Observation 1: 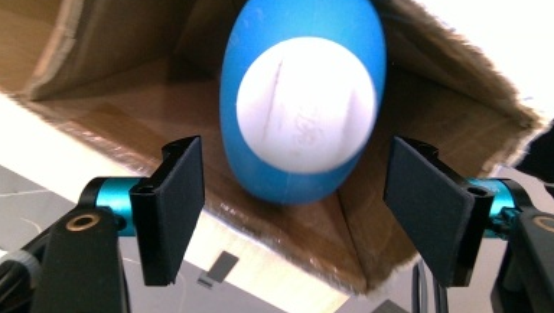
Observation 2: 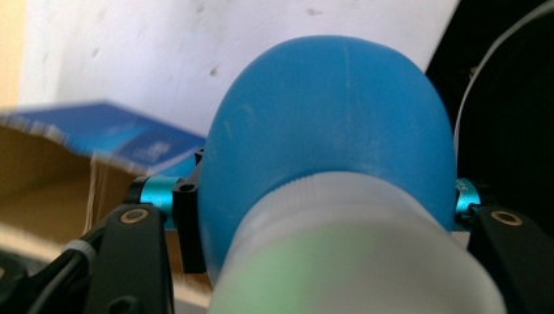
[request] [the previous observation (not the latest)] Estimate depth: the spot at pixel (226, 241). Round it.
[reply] 0.36 m
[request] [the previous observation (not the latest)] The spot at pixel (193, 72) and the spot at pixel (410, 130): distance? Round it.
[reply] 0.16 m
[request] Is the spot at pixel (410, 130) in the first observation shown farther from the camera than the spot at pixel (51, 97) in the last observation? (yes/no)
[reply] no
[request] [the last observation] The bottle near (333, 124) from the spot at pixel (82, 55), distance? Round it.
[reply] 0.42 m
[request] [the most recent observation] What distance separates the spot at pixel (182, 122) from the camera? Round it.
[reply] 0.39 m
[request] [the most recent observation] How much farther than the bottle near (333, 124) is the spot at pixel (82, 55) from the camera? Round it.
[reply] 0.29 m
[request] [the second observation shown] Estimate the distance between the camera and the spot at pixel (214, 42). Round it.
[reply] 0.36 m
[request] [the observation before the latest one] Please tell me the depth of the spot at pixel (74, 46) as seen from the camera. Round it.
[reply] 0.10 m
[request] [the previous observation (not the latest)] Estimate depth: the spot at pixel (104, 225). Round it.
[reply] 0.07 m
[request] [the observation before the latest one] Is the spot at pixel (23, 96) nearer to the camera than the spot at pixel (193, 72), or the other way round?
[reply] the spot at pixel (23, 96)
